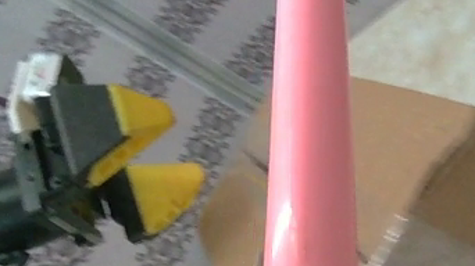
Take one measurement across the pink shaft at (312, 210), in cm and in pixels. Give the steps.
Actual size: about 1.2 cm
Edge pixels: (266, 208), (355, 212)
Size in the image = sqrt((355 - 266)^2 + (212 - 208)^2) = 89 px
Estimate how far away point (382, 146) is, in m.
0.225
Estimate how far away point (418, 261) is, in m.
0.196
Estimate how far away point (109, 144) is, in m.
0.301
